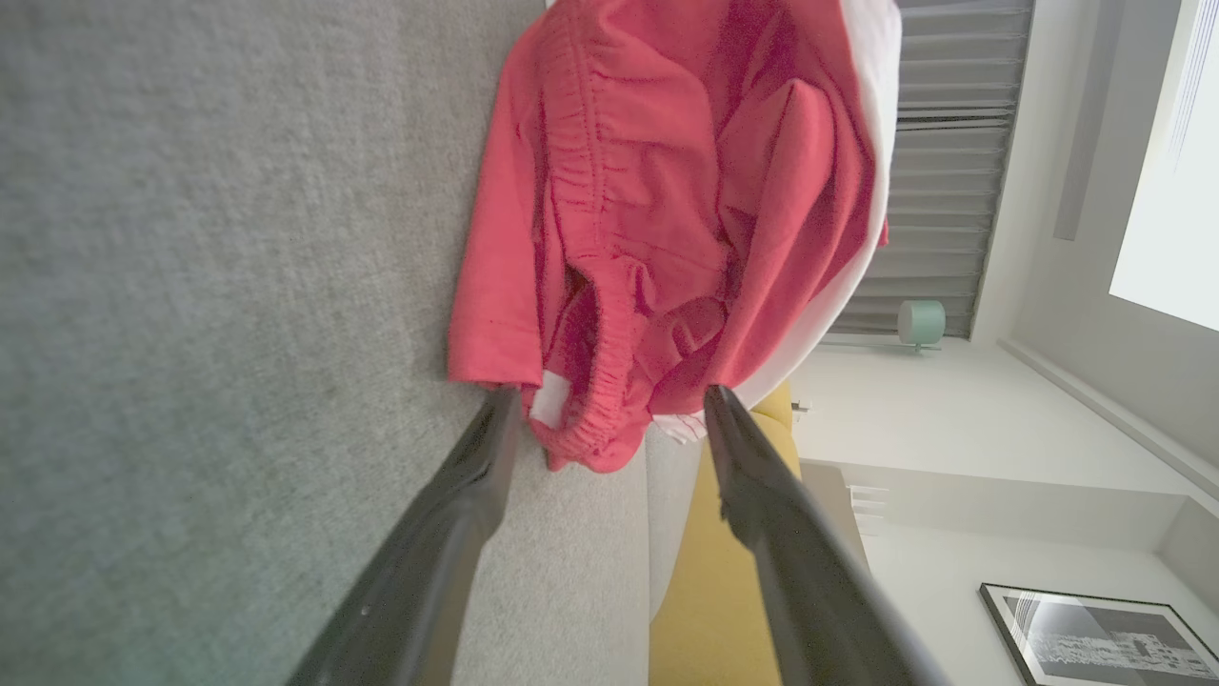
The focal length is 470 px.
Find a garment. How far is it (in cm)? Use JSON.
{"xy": [668, 191], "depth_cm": 14.3}
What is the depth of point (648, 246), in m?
0.152
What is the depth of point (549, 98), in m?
0.136
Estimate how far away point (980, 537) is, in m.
1.831
